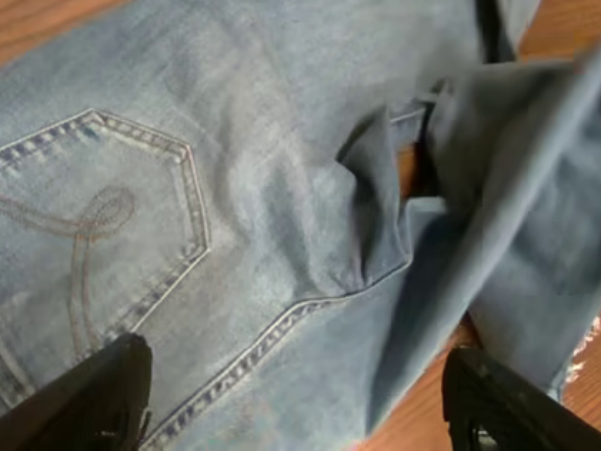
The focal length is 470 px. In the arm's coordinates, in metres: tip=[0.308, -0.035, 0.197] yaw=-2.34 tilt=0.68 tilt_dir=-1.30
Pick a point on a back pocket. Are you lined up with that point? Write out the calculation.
Back pocket: at (53, 236)
Going straight down, the gripper lands at: (175, 285)
Offset right in the picture ≈ -0.070 m
Offset up in the picture ≈ 0.029 m
Picture right, in the arm's axes = (cos(yaw), sin(yaw)) = (cos(-2.34), sin(-2.34)) = (-0.696, -0.718)
Picture up, in the arm's axes = (-sin(yaw), cos(yaw)) = (0.718, -0.696)
Move = offset right × picture right + offset up × picture up = -0.070 × (-0.696, -0.718) + 0.029 × (0.718, -0.696) = (0.070, 0.030) m
Goal = tip + move = (0.308, -0.035) + (0.070, 0.030) = (0.378, -0.005) m
Length of the move = √(0.070² + 0.030²) = 0.076 m
Lined up (within 0.02 m)? 0.076 ≥ 0.02, so no
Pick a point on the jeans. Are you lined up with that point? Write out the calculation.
Jeans: at (143, 187)
Going straight down, the gripper lands at: (175, 285)
Offset right in the picture ≈ -0.022 m
Offset up in the picture ≈ 0.059 m
Picture right, in the arm's axes = (cos(yaw), sin(yaw)) = (cos(-2.34), sin(-2.34)) = (-0.696, -0.718)
Picture up, in the arm's axes = (-sin(yaw), cos(yaw)) = (0.718, -0.696)
Move = offset right × picture right + offset up × picture up = -0.022 × (-0.696, -0.718) + 0.059 × (0.718, -0.696) = (0.058, -0.025) m
Goal = tip + move = (0.308, -0.035) + (0.058, -0.025) = (0.366, -0.060) m
Length of the move = √(0.058² + (-0.025)²) = 0.063 m
Lined up (within 0.02 m)? 0.063 ≥ 0.02, so no
